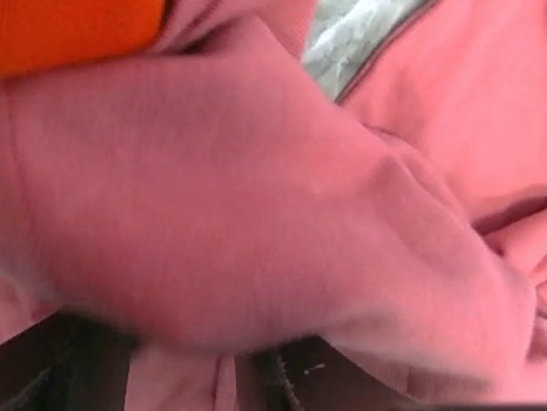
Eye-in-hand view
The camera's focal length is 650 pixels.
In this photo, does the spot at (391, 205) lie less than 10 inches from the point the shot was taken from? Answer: yes
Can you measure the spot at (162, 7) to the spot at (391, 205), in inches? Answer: roughly 2.3 inches
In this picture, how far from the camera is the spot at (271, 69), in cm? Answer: roughly 10.9 centimeters
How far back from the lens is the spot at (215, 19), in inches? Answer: roughly 4.0 inches
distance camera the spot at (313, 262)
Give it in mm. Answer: roughly 107 millimeters
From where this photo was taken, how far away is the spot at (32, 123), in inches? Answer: roughly 3.5 inches
